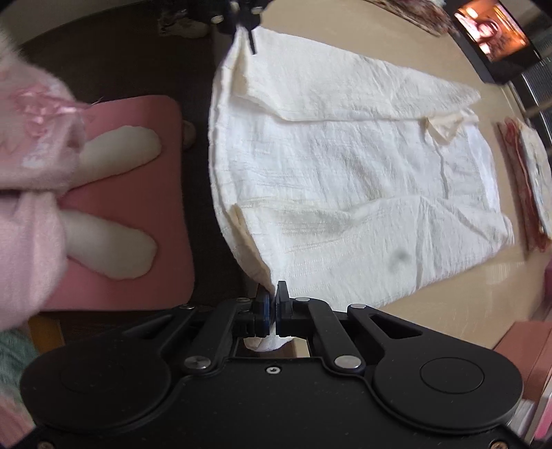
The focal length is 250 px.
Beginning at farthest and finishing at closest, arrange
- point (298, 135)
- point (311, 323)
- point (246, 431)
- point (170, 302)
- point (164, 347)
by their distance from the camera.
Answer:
point (170, 302) → point (298, 135) → point (311, 323) → point (164, 347) → point (246, 431)

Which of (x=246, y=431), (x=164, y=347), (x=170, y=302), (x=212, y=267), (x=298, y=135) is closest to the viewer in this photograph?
(x=246, y=431)

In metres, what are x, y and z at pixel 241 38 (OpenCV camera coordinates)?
(-0.025, -0.150, 0.167)

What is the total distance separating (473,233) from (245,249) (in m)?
0.292

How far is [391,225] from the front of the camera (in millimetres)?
220

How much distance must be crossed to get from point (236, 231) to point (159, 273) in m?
0.302

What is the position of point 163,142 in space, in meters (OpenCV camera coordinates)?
(-0.187, -0.142, 0.398)

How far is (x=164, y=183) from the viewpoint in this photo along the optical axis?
39.2cm

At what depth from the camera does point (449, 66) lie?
0.980 feet

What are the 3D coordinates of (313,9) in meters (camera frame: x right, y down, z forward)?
(0.052, -0.268, 0.233)

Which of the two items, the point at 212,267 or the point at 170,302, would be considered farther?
the point at 212,267

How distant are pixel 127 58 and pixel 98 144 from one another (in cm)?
80.9

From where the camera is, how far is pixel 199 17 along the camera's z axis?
134 millimetres

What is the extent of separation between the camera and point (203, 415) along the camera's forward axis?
3.8cm

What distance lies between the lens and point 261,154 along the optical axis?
0.598 feet

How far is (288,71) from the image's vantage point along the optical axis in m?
0.217

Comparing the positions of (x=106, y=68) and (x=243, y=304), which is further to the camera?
(x=106, y=68)

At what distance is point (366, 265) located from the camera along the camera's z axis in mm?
208

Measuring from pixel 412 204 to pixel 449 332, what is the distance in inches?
6.30

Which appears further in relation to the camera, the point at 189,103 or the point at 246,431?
the point at 189,103

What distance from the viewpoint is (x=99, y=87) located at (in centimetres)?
76.1

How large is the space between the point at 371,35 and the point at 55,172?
0.436 m

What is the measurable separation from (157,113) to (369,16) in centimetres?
38.8
